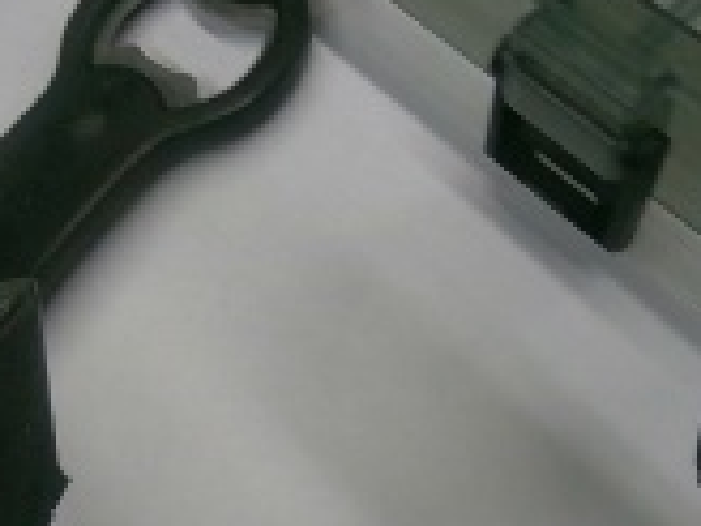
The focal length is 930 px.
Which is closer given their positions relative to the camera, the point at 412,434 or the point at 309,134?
the point at 412,434

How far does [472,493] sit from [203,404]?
1.76 inches

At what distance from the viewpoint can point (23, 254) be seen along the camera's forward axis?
0.503ft

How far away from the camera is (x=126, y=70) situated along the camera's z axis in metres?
0.168

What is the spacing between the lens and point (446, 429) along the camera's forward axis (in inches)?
5.43

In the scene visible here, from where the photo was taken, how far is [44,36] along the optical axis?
0.611 ft

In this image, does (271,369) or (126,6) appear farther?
(126,6)

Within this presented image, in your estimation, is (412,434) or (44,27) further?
(44,27)

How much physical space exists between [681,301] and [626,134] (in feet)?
0.106

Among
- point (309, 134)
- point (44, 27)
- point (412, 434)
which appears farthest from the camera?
point (44, 27)

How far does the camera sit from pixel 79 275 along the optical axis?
0.161 meters

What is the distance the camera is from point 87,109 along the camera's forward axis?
0.537 ft

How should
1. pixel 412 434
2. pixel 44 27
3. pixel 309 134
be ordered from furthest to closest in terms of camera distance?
pixel 44 27 → pixel 309 134 → pixel 412 434

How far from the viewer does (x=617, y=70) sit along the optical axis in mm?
120

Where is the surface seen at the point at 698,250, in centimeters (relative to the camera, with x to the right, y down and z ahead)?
(5.2, -0.2, 14.3)

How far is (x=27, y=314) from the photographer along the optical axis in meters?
0.090

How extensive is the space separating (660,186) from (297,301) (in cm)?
5.8

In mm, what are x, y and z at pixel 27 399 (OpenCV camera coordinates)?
(-32, 14, 89)

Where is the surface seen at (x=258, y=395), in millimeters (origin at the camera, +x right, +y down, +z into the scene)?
(-15, 21, 146)

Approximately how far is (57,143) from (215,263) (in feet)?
0.114

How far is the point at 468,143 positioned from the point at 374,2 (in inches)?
1.38

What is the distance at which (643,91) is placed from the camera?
118mm

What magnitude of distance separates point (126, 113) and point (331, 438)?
6.7 centimetres
